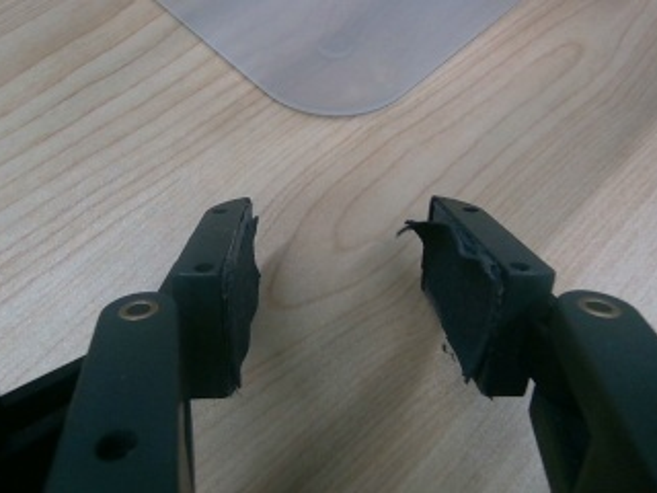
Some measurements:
[INFO] larger camera distance point (x=547, y=198) or point (x=460, y=411): Point (x=547, y=198).
[INFO] viewer distance to point (x=428, y=339): 10.7 cm.
[INFO] depth of point (x=27, y=85): 13.3 cm.
